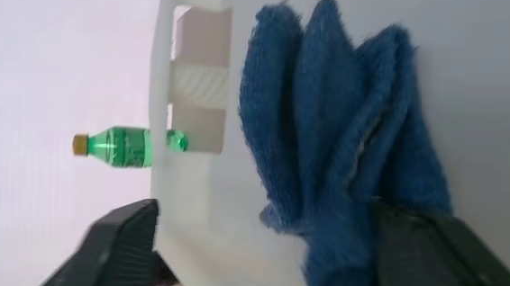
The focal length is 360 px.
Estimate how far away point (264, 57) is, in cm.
9.4
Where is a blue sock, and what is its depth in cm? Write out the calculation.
Position in the image: (342, 156)
Edge pixels: (258, 172), (429, 137)
Apparent size = sqrt((429 - 258)^2 + (172 - 137)^2) = 175 px
Real size: about 5.0 cm
Depth = focal length * real size / apparent size = 360 * 5.0 / 175 = 10.3 cm
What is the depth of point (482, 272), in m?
0.06
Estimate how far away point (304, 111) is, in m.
0.10
